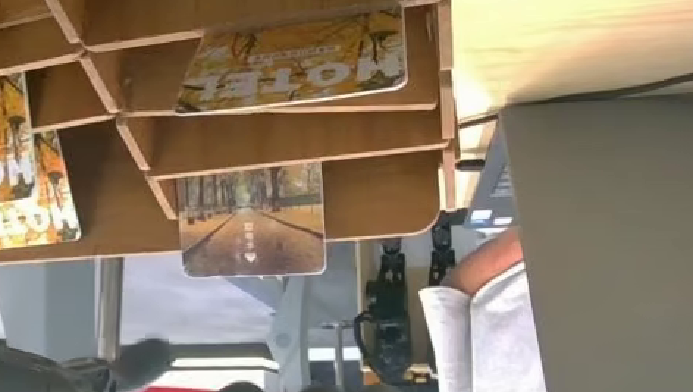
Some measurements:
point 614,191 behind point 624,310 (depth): 0.049 meters
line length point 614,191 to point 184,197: 0.254 meters
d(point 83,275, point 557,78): 1.319 meters
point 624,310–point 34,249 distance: 0.275 meters
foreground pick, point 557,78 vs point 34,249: Point 34,249
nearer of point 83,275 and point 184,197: Point 184,197
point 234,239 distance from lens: 0.221 meters
